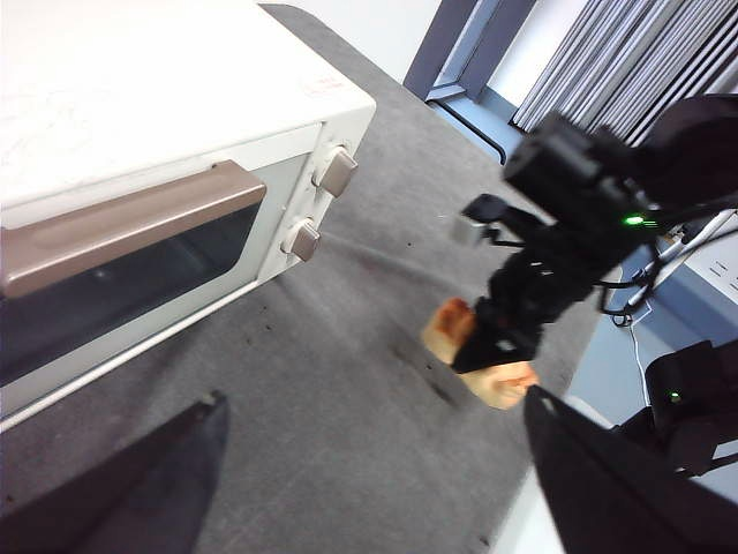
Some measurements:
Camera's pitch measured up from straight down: 51 deg
